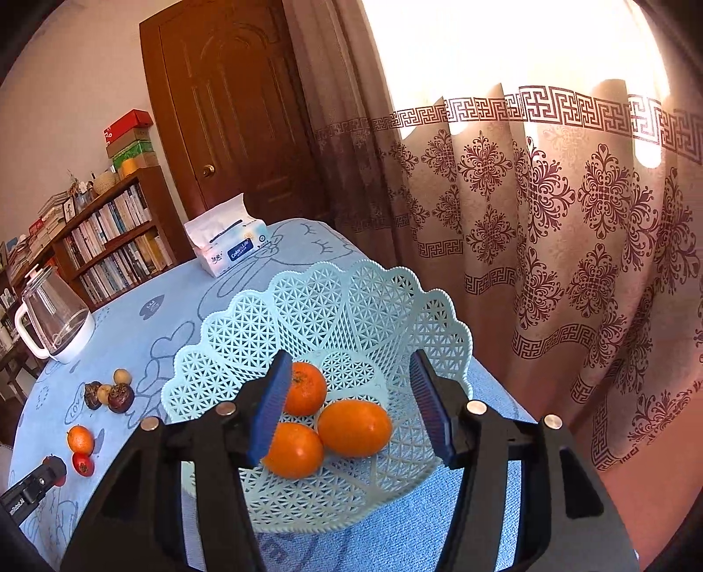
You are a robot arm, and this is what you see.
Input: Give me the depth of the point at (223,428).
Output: 66 mm
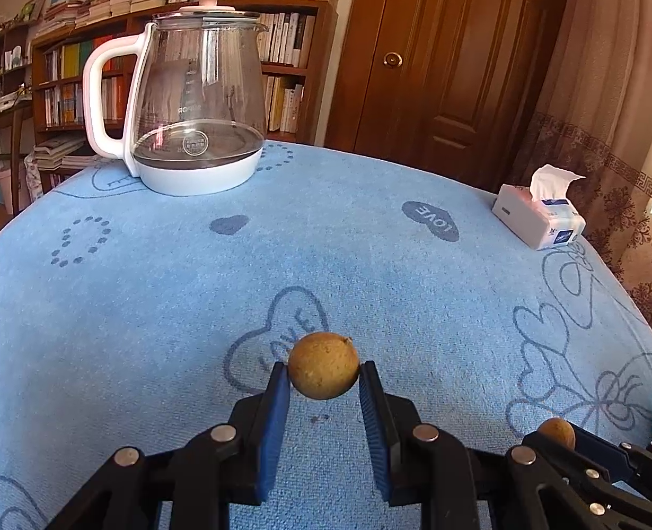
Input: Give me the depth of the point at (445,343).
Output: 206 mm
